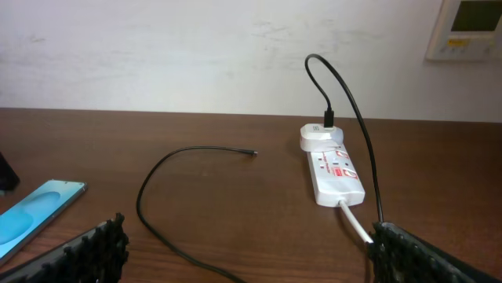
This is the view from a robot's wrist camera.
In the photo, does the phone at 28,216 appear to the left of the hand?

yes

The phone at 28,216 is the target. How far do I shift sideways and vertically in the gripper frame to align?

left: 11.1 in, then down: 5.9 in

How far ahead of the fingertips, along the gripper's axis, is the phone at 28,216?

about 7.0 in

